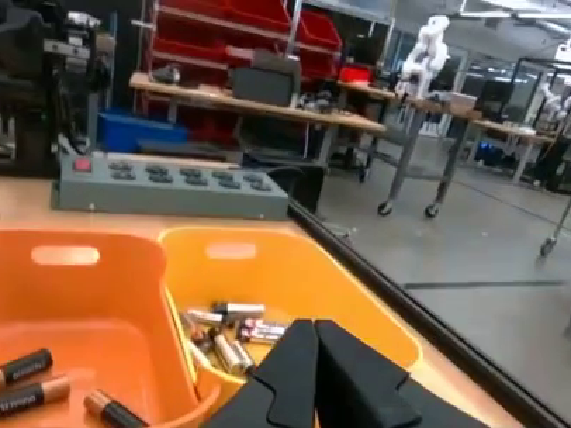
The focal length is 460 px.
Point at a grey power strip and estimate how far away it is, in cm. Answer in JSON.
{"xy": [104, 185], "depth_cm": 57.3}
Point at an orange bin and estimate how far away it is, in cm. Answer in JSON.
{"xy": [30, 289], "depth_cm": 33.6}
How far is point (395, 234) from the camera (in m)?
3.291
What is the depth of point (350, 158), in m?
4.444
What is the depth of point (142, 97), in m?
2.998
